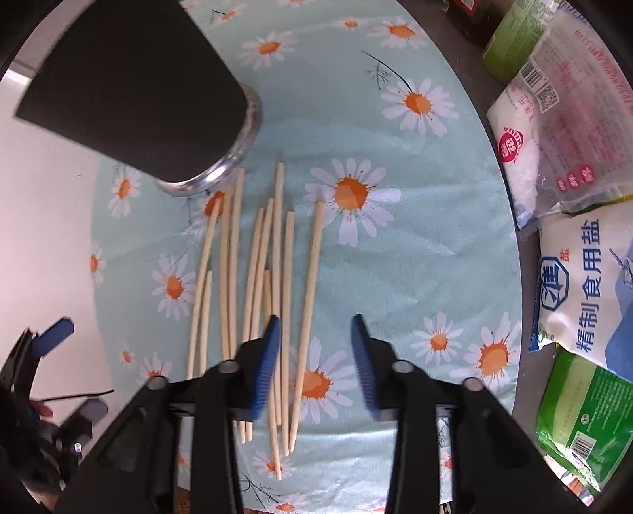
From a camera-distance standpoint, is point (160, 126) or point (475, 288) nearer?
point (160, 126)

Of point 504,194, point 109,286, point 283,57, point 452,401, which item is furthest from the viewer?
point 109,286

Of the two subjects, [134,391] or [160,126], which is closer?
[160,126]

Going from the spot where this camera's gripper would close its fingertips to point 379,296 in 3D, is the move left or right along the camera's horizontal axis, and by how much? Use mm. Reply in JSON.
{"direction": "right", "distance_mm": 41}

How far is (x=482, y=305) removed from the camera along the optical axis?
137 mm

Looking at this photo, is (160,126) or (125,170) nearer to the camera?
(160,126)

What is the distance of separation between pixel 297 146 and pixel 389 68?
0.366ft

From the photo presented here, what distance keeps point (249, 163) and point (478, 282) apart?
18.5 centimetres

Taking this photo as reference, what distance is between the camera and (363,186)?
0.500ft

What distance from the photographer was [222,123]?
0.137 m

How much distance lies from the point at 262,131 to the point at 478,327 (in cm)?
21.6

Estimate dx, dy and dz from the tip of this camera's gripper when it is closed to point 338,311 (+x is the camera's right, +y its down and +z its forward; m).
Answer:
(0.014, -0.005, 0.025)

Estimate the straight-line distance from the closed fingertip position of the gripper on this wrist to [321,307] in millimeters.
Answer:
28

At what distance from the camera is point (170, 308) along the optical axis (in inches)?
6.92

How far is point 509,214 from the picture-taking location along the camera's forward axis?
0.434 feet

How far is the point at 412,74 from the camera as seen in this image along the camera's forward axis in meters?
0.147

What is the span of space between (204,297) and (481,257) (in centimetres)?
20.1

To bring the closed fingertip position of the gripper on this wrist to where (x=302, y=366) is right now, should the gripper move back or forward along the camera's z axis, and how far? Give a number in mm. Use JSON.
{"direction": "forward", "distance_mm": 27}

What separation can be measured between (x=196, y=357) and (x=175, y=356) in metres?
0.025

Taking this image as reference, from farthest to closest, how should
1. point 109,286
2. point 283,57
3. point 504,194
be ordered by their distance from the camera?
point 109,286
point 283,57
point 504,194

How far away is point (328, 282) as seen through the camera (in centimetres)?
15.5

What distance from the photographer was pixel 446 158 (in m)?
0.143

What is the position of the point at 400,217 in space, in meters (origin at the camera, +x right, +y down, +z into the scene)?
(0.056, -0.029, 0.149)

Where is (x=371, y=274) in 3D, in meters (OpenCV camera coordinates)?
(0.036, 0.007, 0.151)

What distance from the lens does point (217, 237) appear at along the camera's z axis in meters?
0.169

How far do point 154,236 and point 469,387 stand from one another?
237 mm

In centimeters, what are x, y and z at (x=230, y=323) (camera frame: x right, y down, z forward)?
(-6.0, 4.3, 16.3)
